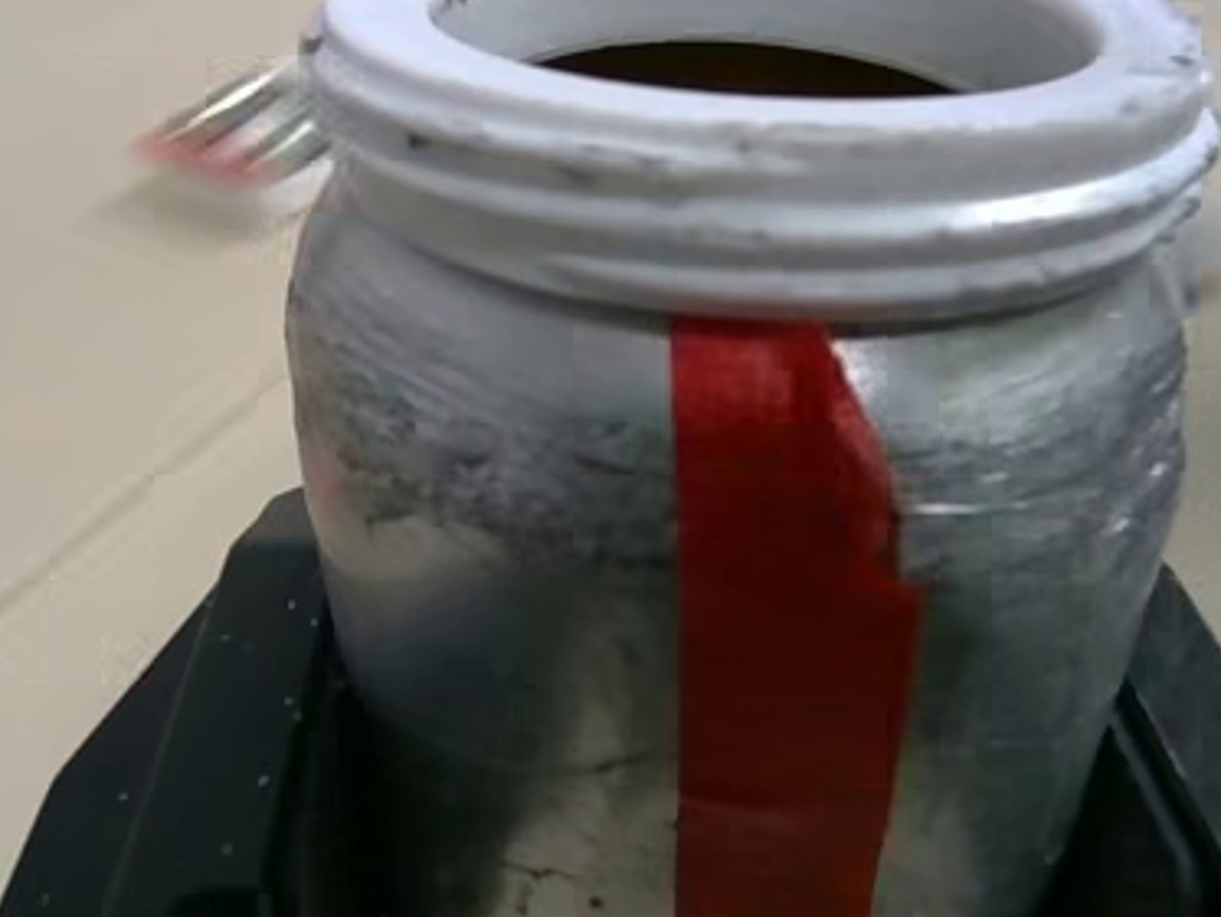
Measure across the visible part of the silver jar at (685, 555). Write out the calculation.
Actual size ~ 4.0 cm
Opposite edges: (322, 555), (1157, 555)
Size in the image = 1157 - 322 = 835 px
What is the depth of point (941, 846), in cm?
6.2
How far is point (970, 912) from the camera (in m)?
0.07
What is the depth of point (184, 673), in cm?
6.8
